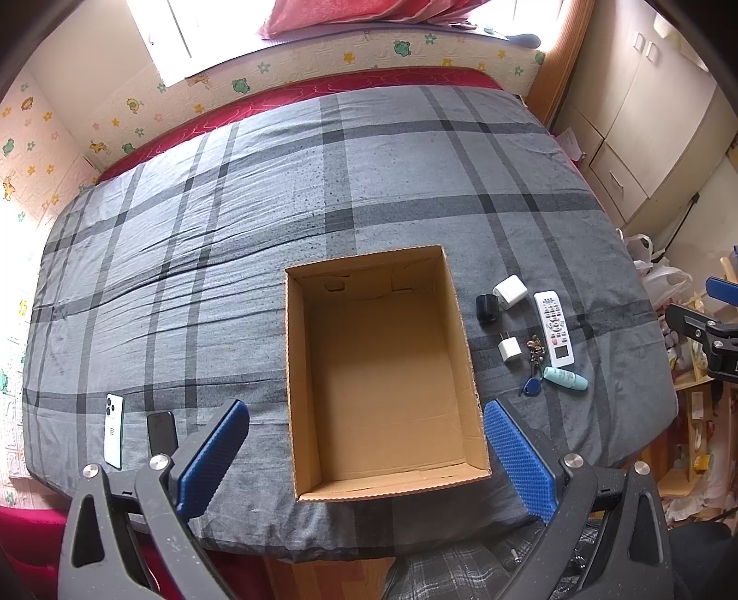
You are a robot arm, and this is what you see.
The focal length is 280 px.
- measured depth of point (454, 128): 62 cm.
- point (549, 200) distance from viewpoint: 52 cm.
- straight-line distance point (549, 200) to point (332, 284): 54 cm.
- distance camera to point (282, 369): 44 cm.
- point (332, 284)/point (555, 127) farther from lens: Point (555, 127).
